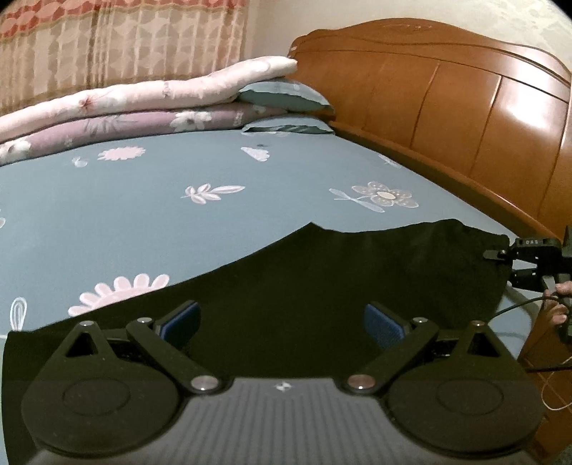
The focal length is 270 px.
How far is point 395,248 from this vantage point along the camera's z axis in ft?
1.244

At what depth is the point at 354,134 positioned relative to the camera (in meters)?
1.066

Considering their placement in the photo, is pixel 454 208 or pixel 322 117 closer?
pixel 454 208

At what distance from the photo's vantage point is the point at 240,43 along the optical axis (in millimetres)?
1881

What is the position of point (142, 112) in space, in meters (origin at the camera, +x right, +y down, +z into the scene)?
(-0.527, -0.485, 0.818)

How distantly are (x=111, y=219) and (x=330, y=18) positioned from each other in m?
1.647

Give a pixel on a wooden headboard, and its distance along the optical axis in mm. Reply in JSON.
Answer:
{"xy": [465, 118], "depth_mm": 648}

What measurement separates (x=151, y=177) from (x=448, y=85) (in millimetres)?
964

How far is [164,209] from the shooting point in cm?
41.9

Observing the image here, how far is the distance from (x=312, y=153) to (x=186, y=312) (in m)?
0.778

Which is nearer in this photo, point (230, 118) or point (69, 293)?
point (69, 293)

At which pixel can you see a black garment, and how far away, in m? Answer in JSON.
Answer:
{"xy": [322, 286], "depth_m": 0.304}

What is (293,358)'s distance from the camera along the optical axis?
0.727 ft

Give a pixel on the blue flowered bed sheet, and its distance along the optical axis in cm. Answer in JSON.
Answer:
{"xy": [143, 215], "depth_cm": 39.4}

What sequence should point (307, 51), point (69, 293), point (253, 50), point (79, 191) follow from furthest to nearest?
point (253, 50) > point (307, 51) > point (79, 191) > point (69, 293)

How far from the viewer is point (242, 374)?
0.659ft

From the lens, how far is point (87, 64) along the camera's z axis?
135.3cm

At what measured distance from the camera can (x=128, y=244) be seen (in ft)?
1.073

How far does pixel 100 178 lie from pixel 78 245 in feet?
0.881

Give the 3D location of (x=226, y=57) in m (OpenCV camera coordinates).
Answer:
(-0.500, -1.636, 1.921)
